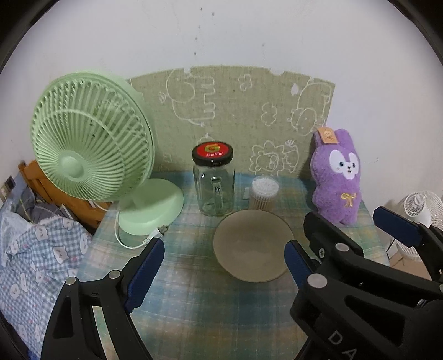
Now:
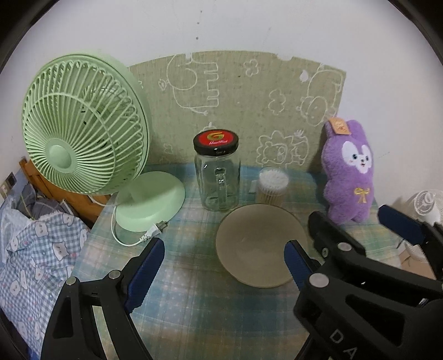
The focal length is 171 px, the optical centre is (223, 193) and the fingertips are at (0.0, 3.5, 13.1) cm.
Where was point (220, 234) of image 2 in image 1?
[217, 237]
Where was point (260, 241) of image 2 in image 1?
[253, 242]
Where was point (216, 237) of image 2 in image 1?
[214, 240]
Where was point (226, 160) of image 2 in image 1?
[222, 170]
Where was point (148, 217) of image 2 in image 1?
[150, 222]
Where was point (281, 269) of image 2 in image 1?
[275, 267]
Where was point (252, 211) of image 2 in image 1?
[246, 216]
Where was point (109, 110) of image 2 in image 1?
[118, 127]
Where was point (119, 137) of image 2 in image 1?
[128, 151]
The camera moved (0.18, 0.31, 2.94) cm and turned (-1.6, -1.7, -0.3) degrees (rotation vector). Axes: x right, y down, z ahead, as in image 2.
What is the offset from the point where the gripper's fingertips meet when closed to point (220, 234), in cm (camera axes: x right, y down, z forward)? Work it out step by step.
In image 1: (217, 237)
Lens distortion: small
Corrected for the turn = (217, 237) rotated by (1.6, 1.7, 0.3) degrees = (222, 232)
Disparity in x = 222 - 220 = 2 px, too small to triangulate
Depth by eye: about 21.9 cm
Right of the camera = (x - centre x) * depth / focal length = (220 - 223) * 21.9 / 171 = -0.4 cm
Down from the camera = (y - centre y) * depth / focal length = (234 - 193) * 21.9 / 171 = 5.3 cm
Offset = (right, down, depth) - fingertips = (-0.4, 5.3, 21.9) - (0.0, 3.5, 13.1) = (-0.4, 1.8, 8.8) cm
Would the fingertips close on that exact spot? no
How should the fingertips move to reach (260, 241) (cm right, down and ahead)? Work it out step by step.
In image 1: (253, 242)
Lens distortion: small
Corrected for the turn = (253, 242) rotated by (1.6, 1.7, 0.3) degrees = (258, 237)
Disparity in y = 237 - 241 = -4 px, too small to triangulate
Depth by eye: about 24.4 cm
Right of the camera: about 5.5 cm
Down from the camera: about 7.1 cm
Offset = (right, down, depth) - fingertips = (5.5, 7.1, 24.4) - (0.0, 3.5, 13.1) = (5.5, 3.6, 11.3) cm
Would the fingertips close on that exact spot? no
